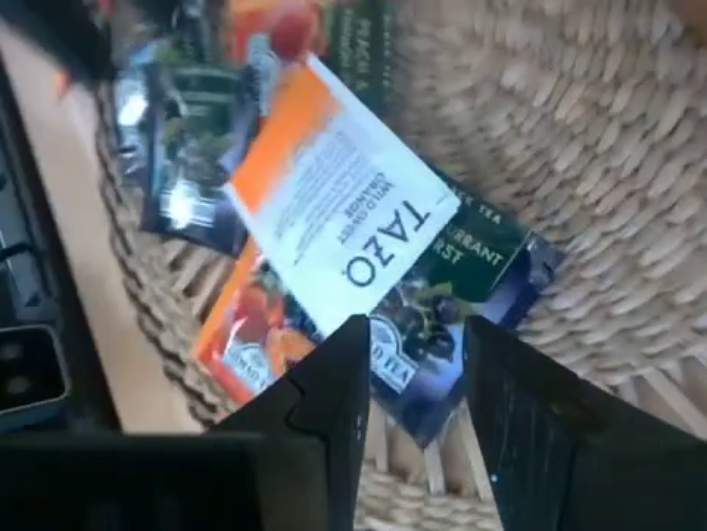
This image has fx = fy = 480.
What distance separates the point at 321,189 from the camera (centimetres)?
16.4cm, roughly.
Please compute the straight-line distance between the point at 539,356 and the point at 556,221. Report lengths in centimetres.
I get 6.8cm.
If I'm looking through this camera, how far away is the point at 498,61 (centimetres)?
Roughly 14.7cm from the viewpoint.
How far do you reckon the point at 461,123 is from the point at 321,189 (centimetres)?
Straight line: 5.1cm.
Distance from camera: which is greater, the point at 173,59 or the point at 556,221?
The farther one is the point at 173,59.
If I drew a straight line from the point at 224,87 to the point at 173,59, how long would it be (centimetres)?
About 3.8cm.
